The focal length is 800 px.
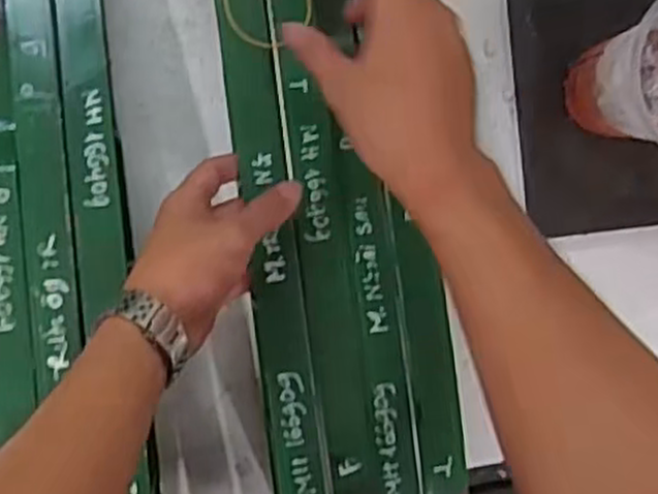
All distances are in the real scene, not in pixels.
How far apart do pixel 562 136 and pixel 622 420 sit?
0.329m

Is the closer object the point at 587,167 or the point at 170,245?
the point at 170,245

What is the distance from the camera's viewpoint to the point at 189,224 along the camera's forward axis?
467 mm

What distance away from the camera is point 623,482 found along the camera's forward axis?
34.7 cm

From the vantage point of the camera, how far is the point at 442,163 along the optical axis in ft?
1.383

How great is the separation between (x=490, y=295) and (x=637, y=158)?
0.306 m

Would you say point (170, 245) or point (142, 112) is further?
point (142, 112)

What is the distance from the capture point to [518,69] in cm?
63.6

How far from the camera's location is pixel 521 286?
38.9cm

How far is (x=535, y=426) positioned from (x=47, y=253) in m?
0.330

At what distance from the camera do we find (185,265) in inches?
17.68

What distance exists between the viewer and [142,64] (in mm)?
604

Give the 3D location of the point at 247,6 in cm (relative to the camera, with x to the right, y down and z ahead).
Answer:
(-5.6, -16.6, 54.5)

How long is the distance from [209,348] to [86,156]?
0.183 metres

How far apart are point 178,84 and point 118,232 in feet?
0.454

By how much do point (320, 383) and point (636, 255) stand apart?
0.972ft

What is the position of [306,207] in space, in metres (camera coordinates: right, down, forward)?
(-0.016, -0.027, 0.541)

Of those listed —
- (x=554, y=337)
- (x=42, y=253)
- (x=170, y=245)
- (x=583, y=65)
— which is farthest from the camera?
(x=583, y=65)

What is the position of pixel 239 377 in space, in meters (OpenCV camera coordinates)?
(-0.072, 0.104, 0.629)

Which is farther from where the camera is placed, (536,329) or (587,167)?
(587,167)

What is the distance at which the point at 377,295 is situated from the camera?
54.6 centimetres

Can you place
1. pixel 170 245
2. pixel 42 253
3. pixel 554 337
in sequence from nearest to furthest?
1. pixel 554 337
2. pixel 170 245
3. pixel 42 253

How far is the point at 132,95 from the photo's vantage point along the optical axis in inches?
23.96
